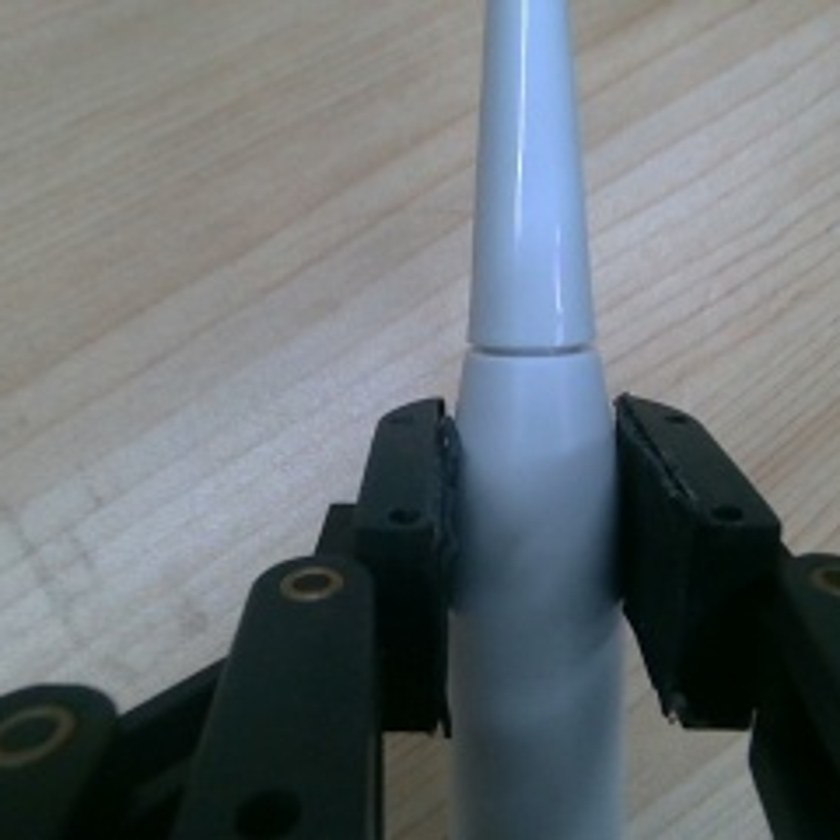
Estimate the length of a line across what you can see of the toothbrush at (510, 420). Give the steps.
Real span ≈ 1.9 cm
Endpoints: (456, 420), (610, 420)
Span in the image = 610 - 456 = 154 px
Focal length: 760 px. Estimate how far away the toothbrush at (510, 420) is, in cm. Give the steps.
Distance = focal length * real span / span in the image = 760 * 1.9 / 154 = 9.4 cm
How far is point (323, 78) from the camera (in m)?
0.17
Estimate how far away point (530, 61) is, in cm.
9.0
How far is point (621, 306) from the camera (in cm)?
16.5
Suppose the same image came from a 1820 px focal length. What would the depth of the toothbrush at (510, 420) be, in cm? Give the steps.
Distance = focal length * real span / span in the image = 1820 * 1.9 / 154 = 22.5 cm
